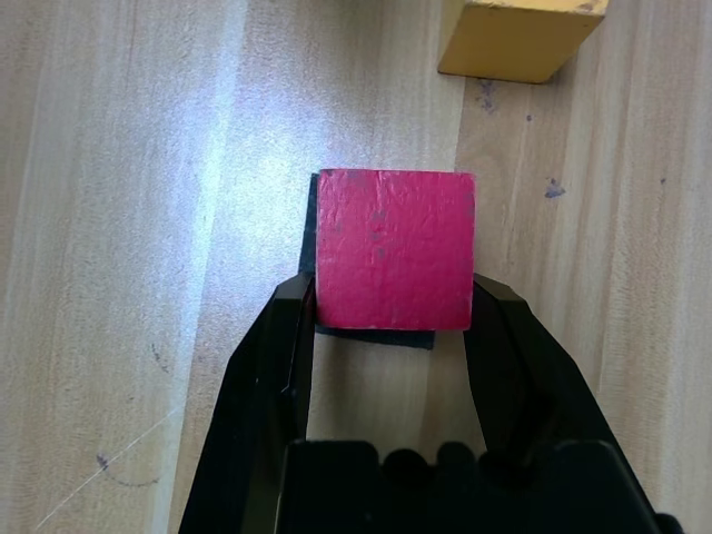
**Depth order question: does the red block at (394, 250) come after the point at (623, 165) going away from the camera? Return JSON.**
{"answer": false}

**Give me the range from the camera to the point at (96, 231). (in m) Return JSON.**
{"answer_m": 0.154}

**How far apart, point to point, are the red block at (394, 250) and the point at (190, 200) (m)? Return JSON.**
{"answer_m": 0.080}

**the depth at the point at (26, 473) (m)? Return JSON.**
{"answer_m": 0.147}

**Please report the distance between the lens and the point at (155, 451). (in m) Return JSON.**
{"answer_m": 0.146}

